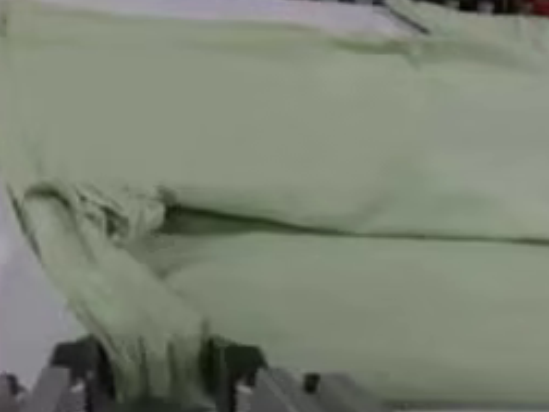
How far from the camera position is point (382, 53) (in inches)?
19.73

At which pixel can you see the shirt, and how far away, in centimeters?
(460,188), 38.1 centimeters

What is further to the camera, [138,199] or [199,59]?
[199,59]

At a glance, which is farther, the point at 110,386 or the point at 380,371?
the point at 380,371

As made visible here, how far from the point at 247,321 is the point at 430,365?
6.8cm

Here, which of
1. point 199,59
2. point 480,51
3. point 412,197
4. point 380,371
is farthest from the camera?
point 480,51

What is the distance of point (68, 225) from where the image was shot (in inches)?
10.34

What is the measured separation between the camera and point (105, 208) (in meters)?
0.27

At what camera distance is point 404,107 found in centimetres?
44.8

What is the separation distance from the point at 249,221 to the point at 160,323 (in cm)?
7.3

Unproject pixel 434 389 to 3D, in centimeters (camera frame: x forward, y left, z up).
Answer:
(27.4, -5.4, -6.4)

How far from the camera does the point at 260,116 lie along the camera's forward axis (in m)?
0.39

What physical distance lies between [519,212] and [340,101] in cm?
11.4

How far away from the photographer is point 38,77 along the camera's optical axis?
0.36 metres

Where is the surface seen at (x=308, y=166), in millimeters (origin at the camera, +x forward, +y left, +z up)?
(358, -14, 19)

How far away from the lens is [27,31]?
398mm

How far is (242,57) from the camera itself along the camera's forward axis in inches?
17.33

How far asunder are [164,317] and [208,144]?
124 millimetres
